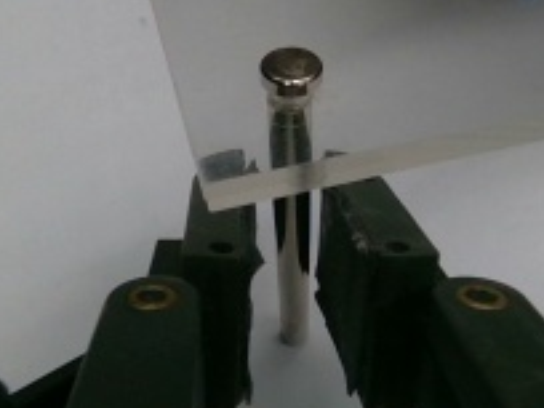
In camera coordinates, the surface at column 289, row 212 has a depth of 89 mm.
The surface at column 174, row 169 sits 150 mm from the camera.
When the surface at column 52, row 156 and the surface at column 9, row 382 are compared by distance to the camera, the closer is the surface at column 9, row 382.
The image puts the surface at column 209, row 49 at a depth of 172 mm.
The surface at column 398, row 310 appears at a camera distance of 78 mm.
